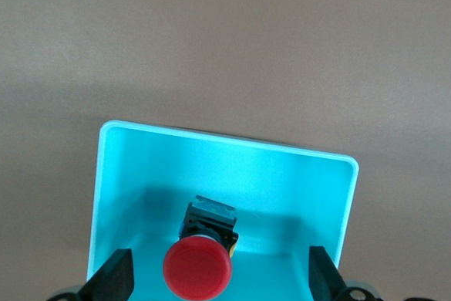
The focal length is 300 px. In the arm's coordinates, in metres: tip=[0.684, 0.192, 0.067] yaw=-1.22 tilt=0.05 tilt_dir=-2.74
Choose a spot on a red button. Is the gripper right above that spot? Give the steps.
Red button: pixel (198, 268)
Going straight down, the gripper lands at: (223, 250)
Gap right in the image: about -0.014 m
Gap up in the image: about -0.008 m
Image right, in the arm's axes = (cos(yaw), sin(yaw)) = (cos(-1.22), sin(-1.22)) = (0.344, -0.939)
Image up, in the arm's axes = (-sin(yaw), cos(yaw)) = (0.939, 0.344)
Move = gap right * image right + gap up * image up = -0.014 * (0.344, -0.939) + (-0.008) * (0.939, 0.344) = (-0.012, 0.010) m
Target = tip + move = (0.684, 0.192) + (-0.012, 0.010) = (0.672, 0.202) m
Distance to move = sqrt((-0.012)^2 + 0.010^2) = 0.016 m
Lined up (within 0.02 m)? 0.016 < 0.02, so yes
